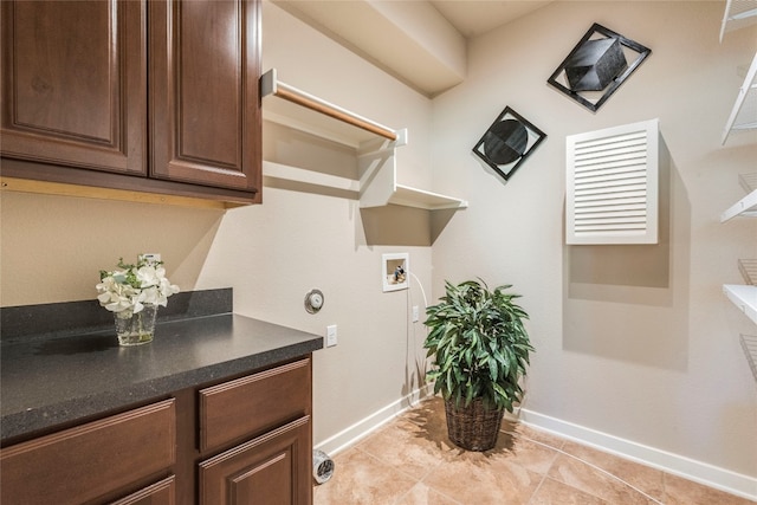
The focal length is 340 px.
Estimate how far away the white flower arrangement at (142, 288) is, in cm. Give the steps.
Edge pixels: (95, 287), (178, 287)
Physical size ≈ 24.9 cm
Apparent size = 178 − 95 = 83 px
Distance from the camera = focal length × physical size ÷ apparent size = 340 × 24.9 ÷ 83 = 102.0 cm
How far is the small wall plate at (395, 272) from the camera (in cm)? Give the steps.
Edge pixels: (395, 253), (395, 291)
Physical size ≈ 26.8 cm
Apparent size = 291 − 253 = 38 px
Distance from the camera = focal length × physical size ÷ apparent size = 340 × 26.8 ÷ 38 = 239.8 cm
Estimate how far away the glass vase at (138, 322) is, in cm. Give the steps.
Edge pixels: (114, 322), (156, 322)
Physical size ≈ 12.8 cm
Apparent size = 156 − 114 = 42 px
Distance from the camera = focal length × physical size ÷ apparent size = 340 × 12.8 ÷ 42 = 103.6 cm
